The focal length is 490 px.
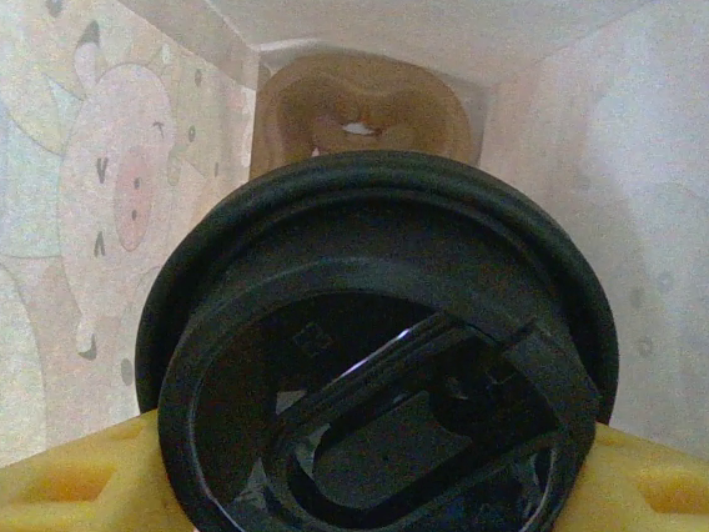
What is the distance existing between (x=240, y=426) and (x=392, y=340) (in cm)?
2.9

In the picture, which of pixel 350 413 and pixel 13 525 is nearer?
pixel 13 525

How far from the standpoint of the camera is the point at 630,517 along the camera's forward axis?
0.205 ft

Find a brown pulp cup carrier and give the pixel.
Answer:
(355, 103)

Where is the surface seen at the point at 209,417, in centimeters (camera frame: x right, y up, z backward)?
(-2.3, -2.4, -7.8)

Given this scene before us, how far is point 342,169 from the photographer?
3.18 inches

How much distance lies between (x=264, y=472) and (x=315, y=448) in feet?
0.03

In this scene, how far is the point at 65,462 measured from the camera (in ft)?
0.24

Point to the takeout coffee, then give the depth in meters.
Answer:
[378,364], 0.075 meters

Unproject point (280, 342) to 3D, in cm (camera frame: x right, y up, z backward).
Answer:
(-1.2, -1.2, -7.8)

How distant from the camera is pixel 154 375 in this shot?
3.68 inches

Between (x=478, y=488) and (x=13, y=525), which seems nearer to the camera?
(x=13, y=525)

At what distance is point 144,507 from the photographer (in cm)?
7.4

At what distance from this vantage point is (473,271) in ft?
0.24

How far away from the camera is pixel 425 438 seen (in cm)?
7.9

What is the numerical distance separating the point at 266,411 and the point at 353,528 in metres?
0.03

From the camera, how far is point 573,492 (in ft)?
0.26
